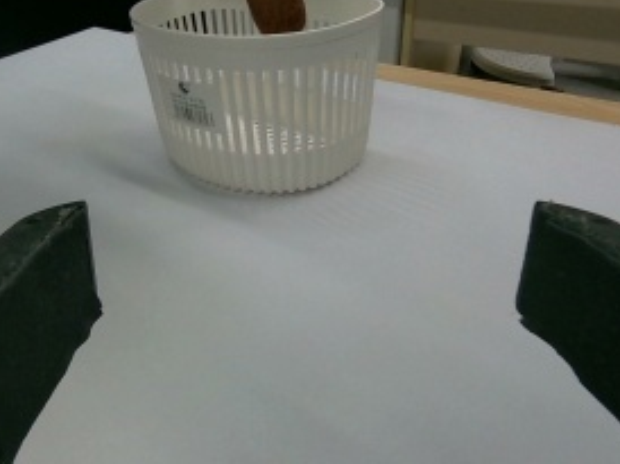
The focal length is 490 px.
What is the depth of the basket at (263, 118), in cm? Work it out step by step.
Real size ≈ 14.0 cm
Edge pixels: (141, 57), (376, 57)
Size in the image = 376 − 141 = 235 px
Depth = focal length × real size / size in the image = 490 × 14.0 / 235 = 29.2 cm
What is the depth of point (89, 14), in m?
1.253
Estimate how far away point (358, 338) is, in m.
0.211
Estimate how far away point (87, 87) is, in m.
0.483
